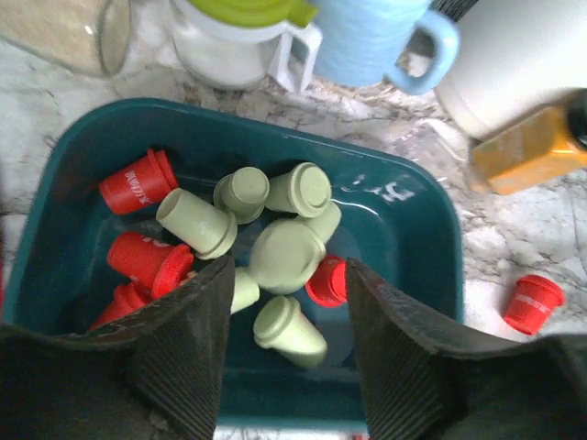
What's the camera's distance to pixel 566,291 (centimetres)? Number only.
33.5
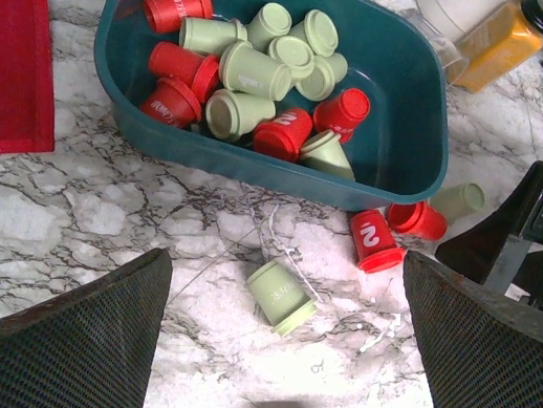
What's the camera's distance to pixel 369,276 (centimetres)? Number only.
31.8
